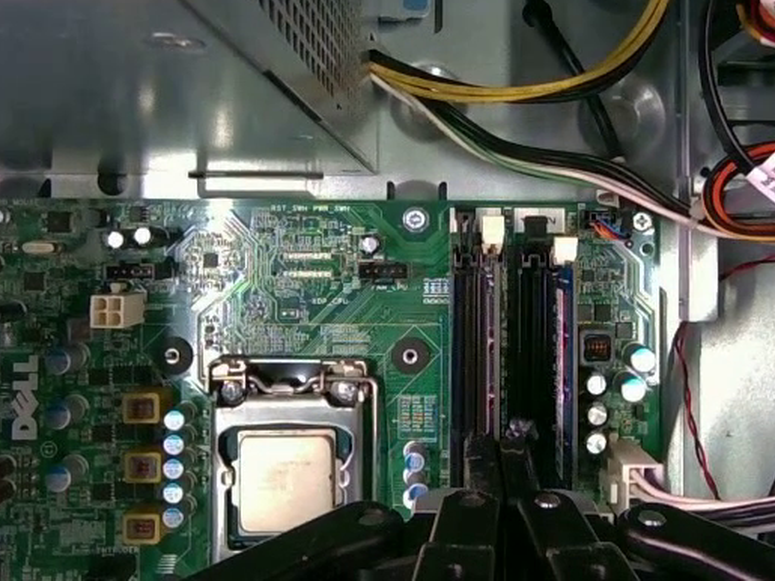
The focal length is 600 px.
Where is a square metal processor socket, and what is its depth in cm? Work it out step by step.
Location: (283, 489)
Edges: (237, 482), (334, 482)
Apparent size = 334 − 237 = 97 px
Physical size ≈ 3.0 cm
Depth = focal length × physical size / apparent size = 600 × 3.0 / 97 = 18.6 cm
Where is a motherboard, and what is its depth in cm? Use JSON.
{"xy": [212, 371], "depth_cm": 18.5}
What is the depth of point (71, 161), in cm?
16.7
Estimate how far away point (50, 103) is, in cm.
9.4
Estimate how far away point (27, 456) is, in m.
0.187
